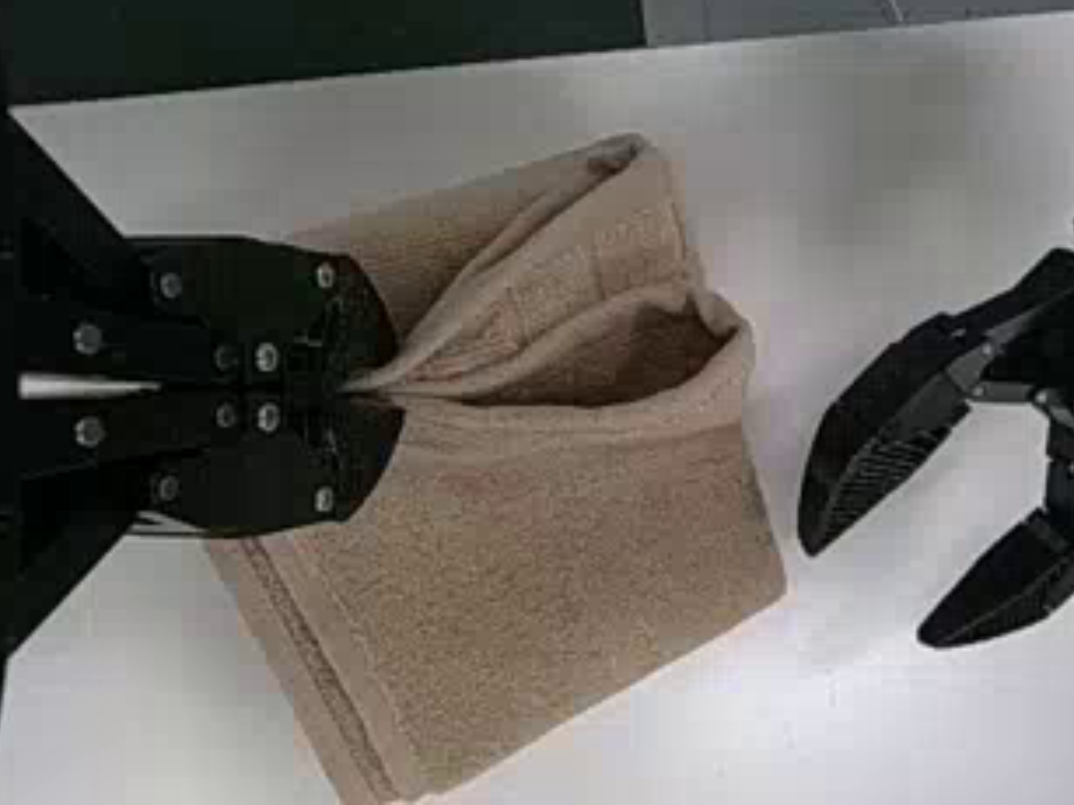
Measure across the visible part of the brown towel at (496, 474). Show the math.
Real span: about 19.2 cm
Opposite edges: (366, 219), (610, 696)
Span in the image = sqrt((610 - 366)^2 + (696 - 219)^2) = 536 px
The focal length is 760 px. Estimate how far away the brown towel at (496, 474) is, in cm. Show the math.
Distance from the camera = focal length * real span / span in the image = 760 * 19.2 / 536 = 27.2 cm
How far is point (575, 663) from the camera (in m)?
0.28
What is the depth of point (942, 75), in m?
0.36
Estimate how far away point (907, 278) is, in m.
0.36
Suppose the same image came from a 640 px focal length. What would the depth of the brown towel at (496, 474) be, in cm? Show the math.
Distance from the camera = focal length * real span / span in the image = 640 * 19.2 / 536 = 22.9 cm
